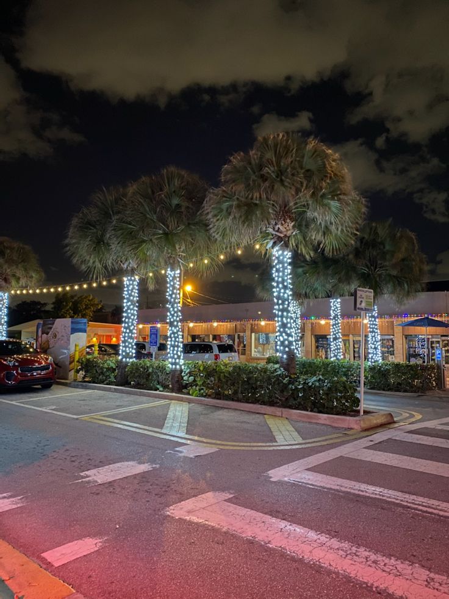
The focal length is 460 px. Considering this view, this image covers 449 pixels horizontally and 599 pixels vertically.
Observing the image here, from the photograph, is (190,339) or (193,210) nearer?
(193,210)

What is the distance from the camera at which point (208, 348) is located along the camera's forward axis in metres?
21.5

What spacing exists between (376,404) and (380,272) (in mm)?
5844

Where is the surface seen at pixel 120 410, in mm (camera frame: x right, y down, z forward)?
(-2694, 2876, 11789)

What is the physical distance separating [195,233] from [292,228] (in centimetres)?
308

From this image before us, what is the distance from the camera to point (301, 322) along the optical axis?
29.1m

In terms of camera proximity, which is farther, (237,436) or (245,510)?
(237,436)

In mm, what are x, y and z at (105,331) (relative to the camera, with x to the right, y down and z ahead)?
(-9180, 2442, 35031)

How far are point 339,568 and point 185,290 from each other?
29806 millimetres

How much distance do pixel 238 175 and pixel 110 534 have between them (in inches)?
351

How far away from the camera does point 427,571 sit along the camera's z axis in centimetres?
363

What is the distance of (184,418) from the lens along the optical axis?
416 inches

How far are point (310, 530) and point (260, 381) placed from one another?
7.21 m

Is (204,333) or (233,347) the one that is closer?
(233,347)

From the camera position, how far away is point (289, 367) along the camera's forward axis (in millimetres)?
11508

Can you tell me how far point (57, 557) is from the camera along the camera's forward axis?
3973 mm

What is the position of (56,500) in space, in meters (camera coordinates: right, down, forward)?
(-1.97, 2.36, 5.34)

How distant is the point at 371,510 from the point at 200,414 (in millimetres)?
6602

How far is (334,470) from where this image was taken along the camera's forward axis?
6391 millimetres

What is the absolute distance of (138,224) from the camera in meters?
13.7

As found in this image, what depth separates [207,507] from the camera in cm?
506

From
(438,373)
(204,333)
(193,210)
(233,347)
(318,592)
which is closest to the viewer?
(318,592)

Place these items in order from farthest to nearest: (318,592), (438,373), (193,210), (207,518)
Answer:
(438,373), (193,210), (207,518), (318,592)
